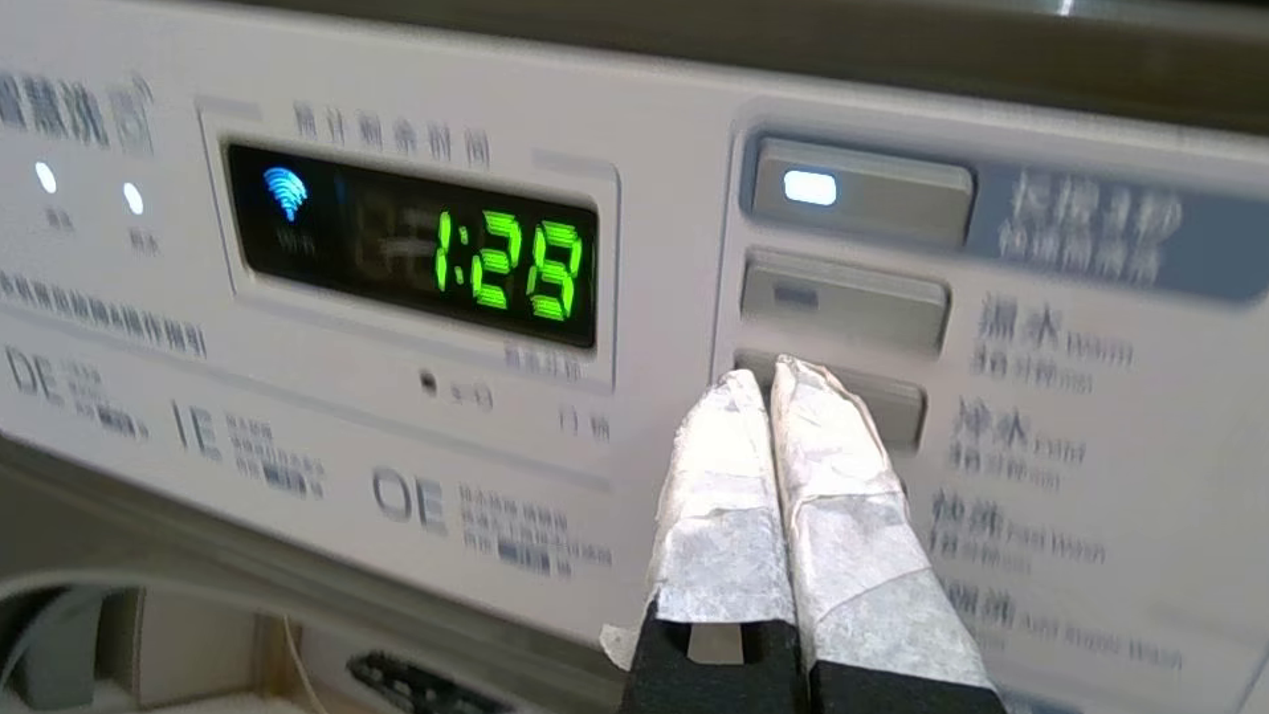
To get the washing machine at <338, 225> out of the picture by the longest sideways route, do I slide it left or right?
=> right
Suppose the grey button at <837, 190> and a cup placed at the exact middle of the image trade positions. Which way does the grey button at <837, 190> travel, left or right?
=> left
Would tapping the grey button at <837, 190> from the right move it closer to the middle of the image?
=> yes
